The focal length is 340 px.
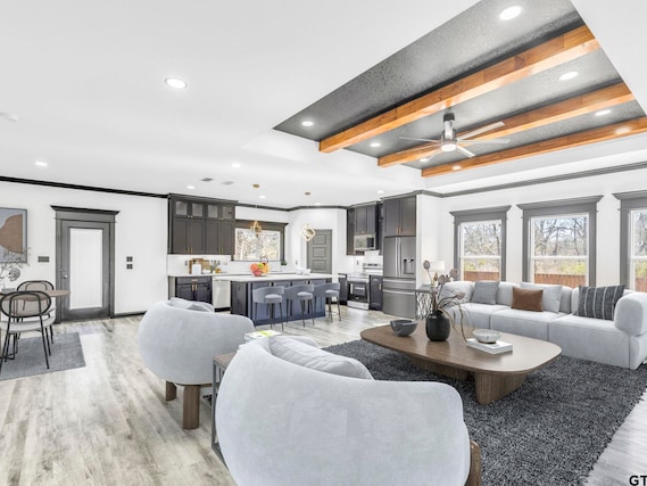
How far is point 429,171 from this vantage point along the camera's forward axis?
6.23 m

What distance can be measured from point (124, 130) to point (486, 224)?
6.14m

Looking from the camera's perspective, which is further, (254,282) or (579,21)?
(254,282)

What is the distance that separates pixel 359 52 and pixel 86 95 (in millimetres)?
2178

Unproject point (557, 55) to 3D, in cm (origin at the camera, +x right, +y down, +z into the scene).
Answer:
(158, -127, 233)

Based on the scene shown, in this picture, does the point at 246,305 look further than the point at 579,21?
Yes

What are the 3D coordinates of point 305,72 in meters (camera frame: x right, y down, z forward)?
(-0.13, -1.18, 2.39)

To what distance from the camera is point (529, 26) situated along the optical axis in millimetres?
2290

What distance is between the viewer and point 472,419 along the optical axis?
8.73 ft

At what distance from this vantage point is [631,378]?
3.56 meters

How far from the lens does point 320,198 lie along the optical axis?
7.96m

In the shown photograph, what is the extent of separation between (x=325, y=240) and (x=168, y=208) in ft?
12.4

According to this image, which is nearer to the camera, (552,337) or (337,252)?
(552,337)

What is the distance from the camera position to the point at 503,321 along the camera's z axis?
16.3ft

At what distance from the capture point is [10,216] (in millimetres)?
5777

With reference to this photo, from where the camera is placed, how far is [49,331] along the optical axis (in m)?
5.53

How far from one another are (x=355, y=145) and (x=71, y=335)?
208 inches

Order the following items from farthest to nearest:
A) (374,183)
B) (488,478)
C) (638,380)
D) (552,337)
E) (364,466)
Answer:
(374,183) > (552,337) > (638,380) > (488,478) > (364,466)

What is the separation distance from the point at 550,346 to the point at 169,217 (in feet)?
22.8

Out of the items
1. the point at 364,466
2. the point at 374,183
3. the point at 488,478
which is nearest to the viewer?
the point at 364,466

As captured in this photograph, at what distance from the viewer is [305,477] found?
1.14m

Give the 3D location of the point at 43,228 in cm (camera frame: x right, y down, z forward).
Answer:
(-498, -26, 610)

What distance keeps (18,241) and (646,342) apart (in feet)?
30.4
